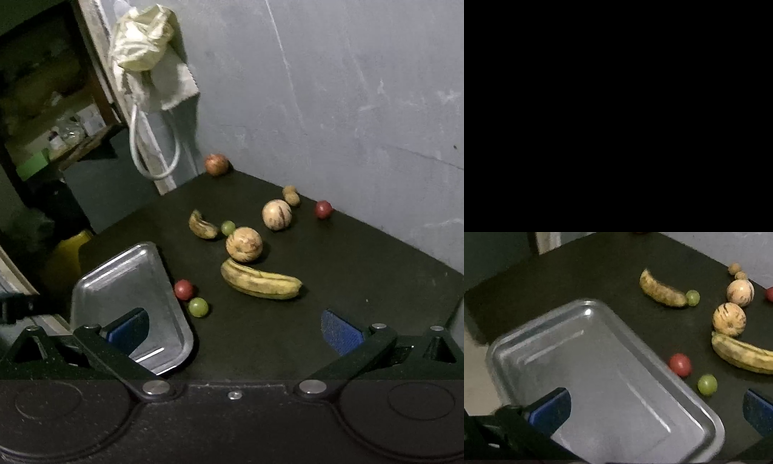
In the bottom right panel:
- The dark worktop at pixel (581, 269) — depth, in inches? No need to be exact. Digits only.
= 20
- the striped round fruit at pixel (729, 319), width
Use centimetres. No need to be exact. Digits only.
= 5
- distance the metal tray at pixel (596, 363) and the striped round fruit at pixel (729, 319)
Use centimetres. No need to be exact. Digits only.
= 20
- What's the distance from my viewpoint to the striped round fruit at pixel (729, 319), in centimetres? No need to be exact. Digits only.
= 39
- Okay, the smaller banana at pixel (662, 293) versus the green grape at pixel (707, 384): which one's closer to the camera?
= green grape
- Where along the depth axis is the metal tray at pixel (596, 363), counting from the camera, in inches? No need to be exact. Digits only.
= 14
